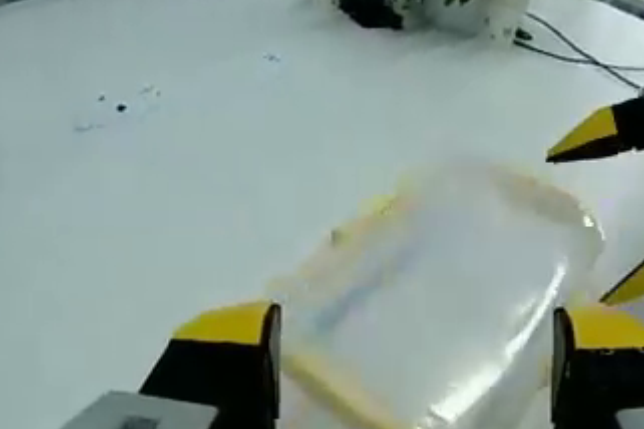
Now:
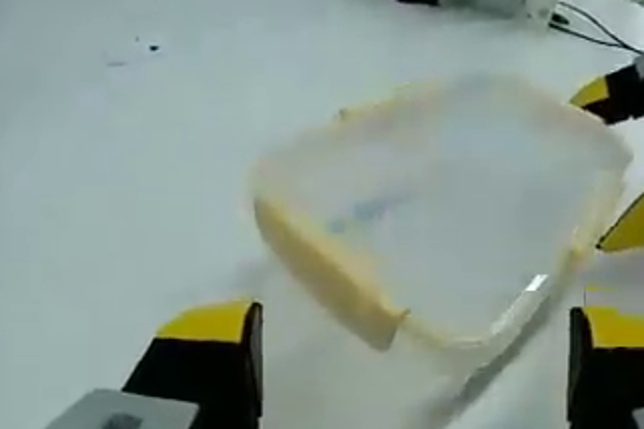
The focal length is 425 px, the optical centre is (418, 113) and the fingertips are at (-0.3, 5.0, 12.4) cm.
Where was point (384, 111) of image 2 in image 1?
[369, 219]
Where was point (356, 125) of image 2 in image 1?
[347, 241]
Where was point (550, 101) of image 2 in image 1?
[525, 181]
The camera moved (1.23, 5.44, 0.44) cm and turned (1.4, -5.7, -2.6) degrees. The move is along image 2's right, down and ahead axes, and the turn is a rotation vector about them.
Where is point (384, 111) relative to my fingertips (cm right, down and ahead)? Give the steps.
Match in image 1: (369, 219)
Lens distortion: small
Corrected for the turn = (369, 219) rotated by (-1.4, 5.7, 2.6) degrees = (406, 228)
Shift in y = 228 - 111 = 117 px
Pixels from centre = 228 - 113 = 115 px
Depth = (focal length · move down - pixels from centre · move ahead) / shift = (425 · 5.44 - 115 · 0.44) / 117 = (2312 - 50.6) / 117 = 2261.4 / 117 = 19.3 cm
Right of the camera = (x - centre x) · depth / focal length = (384 - 418) · 19.3 / 425 = -1.5 cm
Down from the camera = (y - centre y) · depth / focal length = (111 - 113) · 19.3 / 425 = -0.1 cm
From the fingertips = (right, down, depth) - fingertips = (-1.5, -0.1, 19.3) - (-0.3, 5.0, 12.4) = (-1.2, -5.1, 6.9) cm
Between the fingers? no
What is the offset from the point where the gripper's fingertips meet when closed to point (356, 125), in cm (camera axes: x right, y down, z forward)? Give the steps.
Match in image 1: (347, 241)
Lens distortion: small
Corrected for the turn = (347, 241) rotated by (-1.4, 5.7, 2.6) degrees = (384, 248)
Shift in y = 248 - 125 = 123 px
Pixels from centre = 248 - 113 = 135 px
Depth = (focal length · move down - pixels from centre · move ahead) / shift = (425 · 5.44 - 135 · 0.44) / 123 = (2312 - 59.4) / 123 = 2252.6 / 123 = 18.3 cm
Right of the camera = (x - centre x) · depth / focal length = (356 - 418) · 18.3 / 425 = -2.7 cm
Down from the camera = (y - centre y) · depth / focal length = (125 - 113) · 18.3 / 425 = 0.5 cm
From the fingertips = (right, down, depth) - fingertips = (-2.7, 0.5, 18.3) - (-0.3, 5.0, 12.4) = (-2.4, -4.5, 5.9) cm
Between the fingers? no
